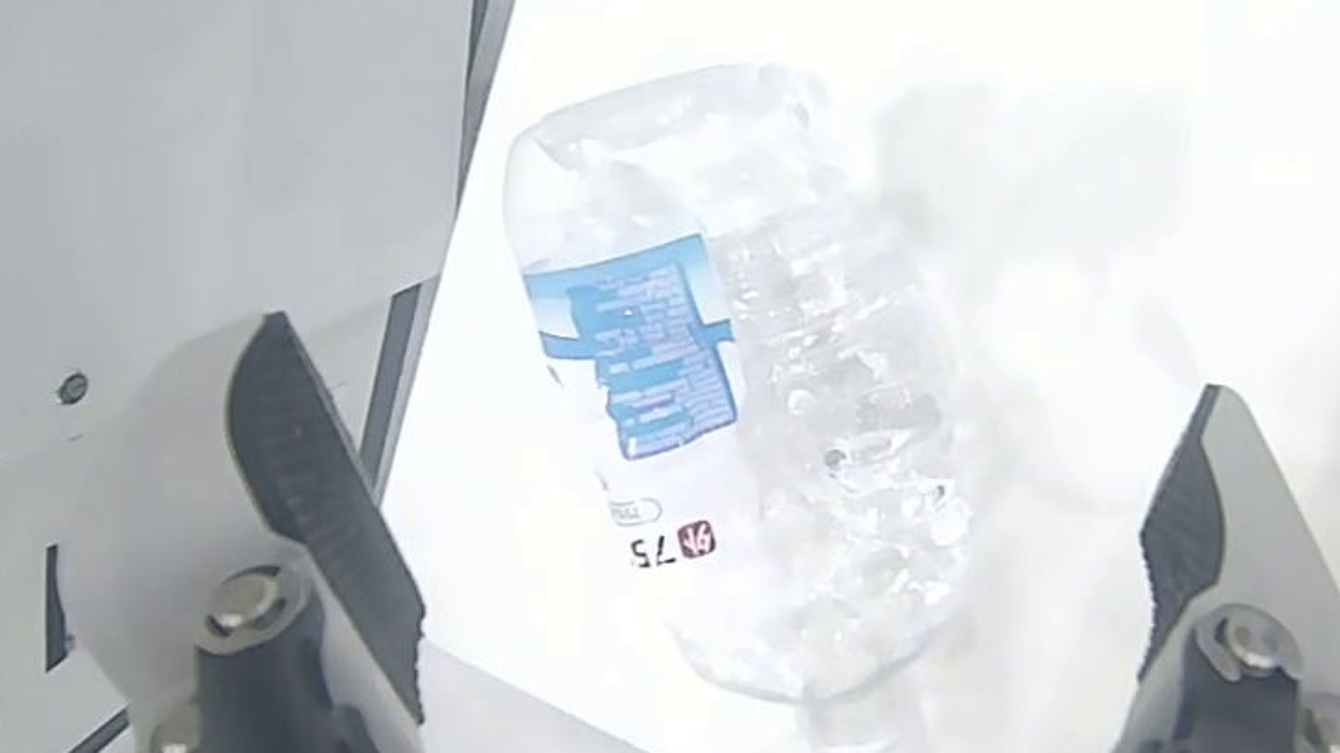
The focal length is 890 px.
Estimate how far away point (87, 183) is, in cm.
46.8
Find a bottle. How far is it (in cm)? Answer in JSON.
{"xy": [739, 330], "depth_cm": 18.6}
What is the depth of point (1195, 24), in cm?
19.3
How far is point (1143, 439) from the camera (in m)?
0.225
